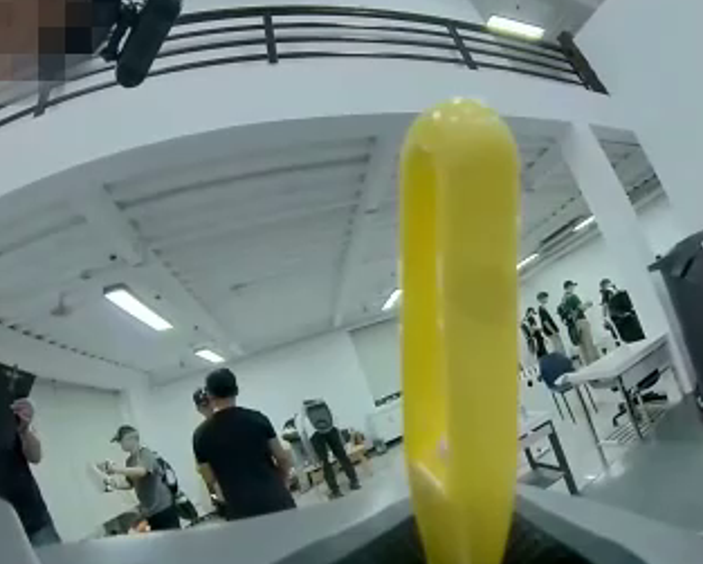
**Work out how far the point at (335, 331) is from the camera's viewpoint. Measure in metres.**
6.12 meters.

**Does the point at (385, 365) lie beyond 9 meters of the camera?**
No.

**depth from camera for the point at (580, 57)
Measure in metres.**
2.81 meters.

**How far from the camera would you say the point at (263, 97) is in metres?**
1.87 meters.

**Could you work out the distance between the point at (627, 441) and the point at (335, 331) in metres?**
5.00 meters.

**How much further away from here is the point at (621, 28) than the point at (627, 441) in metres?**
0.63 meters.

**i need the depth for the point at (320, 160)
Measure in metres.**
2.59 meters.

